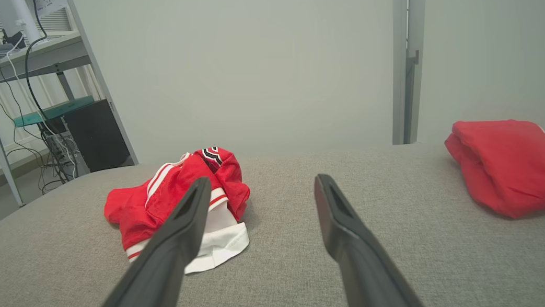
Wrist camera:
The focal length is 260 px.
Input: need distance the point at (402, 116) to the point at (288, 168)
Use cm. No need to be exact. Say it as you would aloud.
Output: forty-seven centimetres
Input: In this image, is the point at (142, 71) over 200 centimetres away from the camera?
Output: no
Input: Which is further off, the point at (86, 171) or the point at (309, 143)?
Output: the point at (86, 171)
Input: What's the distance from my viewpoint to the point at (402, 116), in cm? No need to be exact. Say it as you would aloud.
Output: seventy-five centimetres
